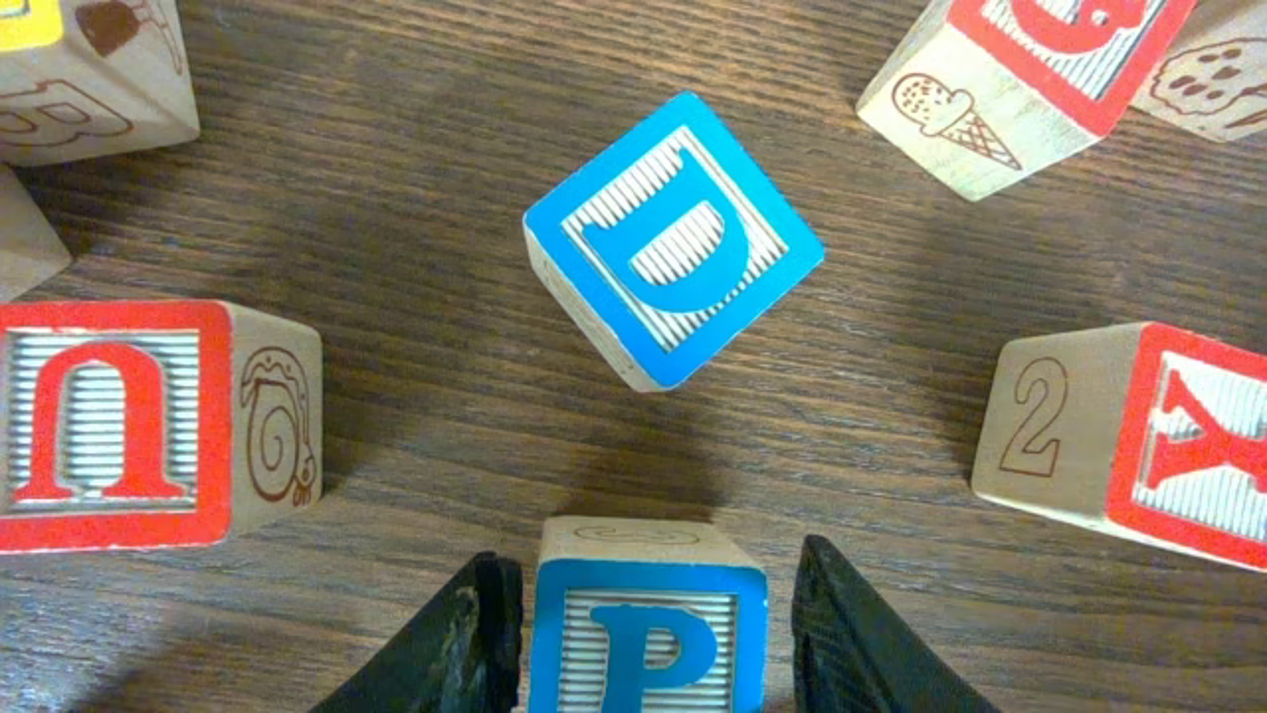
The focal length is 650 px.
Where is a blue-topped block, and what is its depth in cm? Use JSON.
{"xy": [670, 240], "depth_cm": 8.6}
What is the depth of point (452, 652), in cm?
6.9
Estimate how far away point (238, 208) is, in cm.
11.0
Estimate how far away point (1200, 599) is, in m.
0.123
